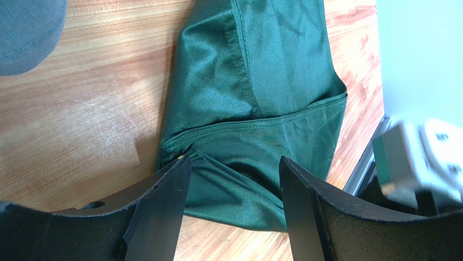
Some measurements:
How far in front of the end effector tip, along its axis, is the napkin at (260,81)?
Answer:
Approx. 8.3cm
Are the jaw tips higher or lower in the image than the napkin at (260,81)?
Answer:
Lower
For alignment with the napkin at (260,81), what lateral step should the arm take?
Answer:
Right 2.3cm
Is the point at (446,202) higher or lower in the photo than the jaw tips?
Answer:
Lower
